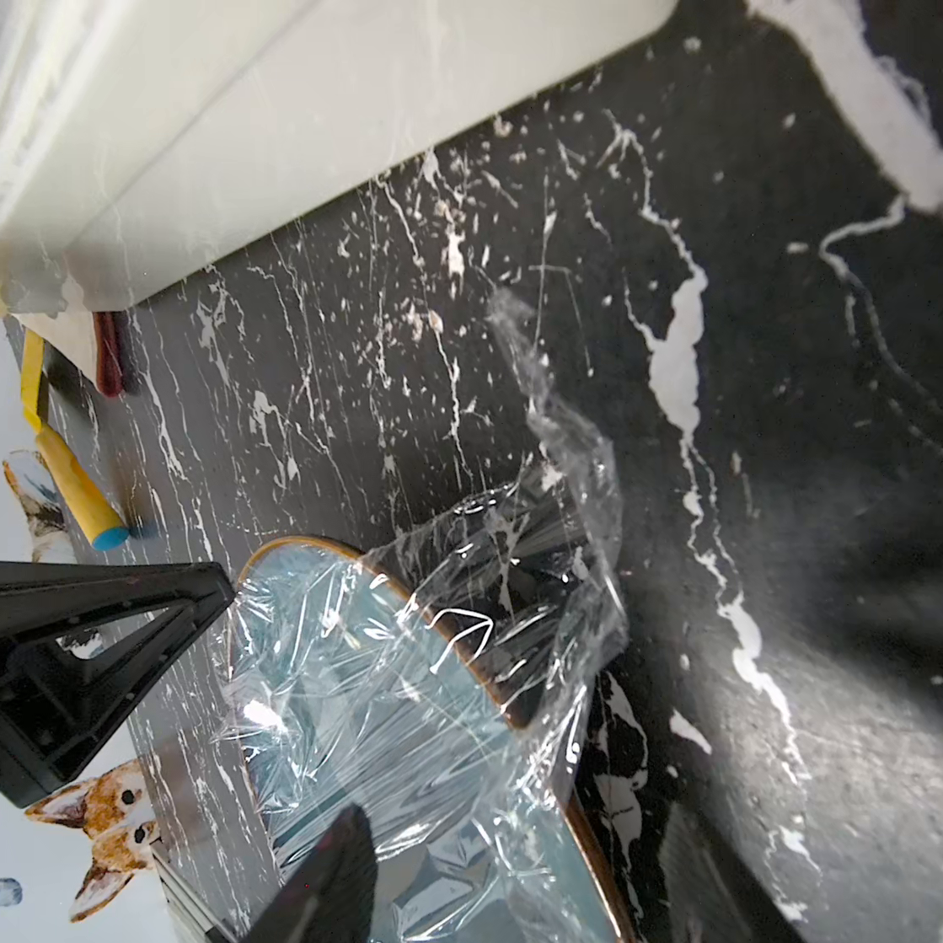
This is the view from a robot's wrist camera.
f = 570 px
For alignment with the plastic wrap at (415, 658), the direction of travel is left.
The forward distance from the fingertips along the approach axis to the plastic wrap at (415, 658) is eighty millimetres.
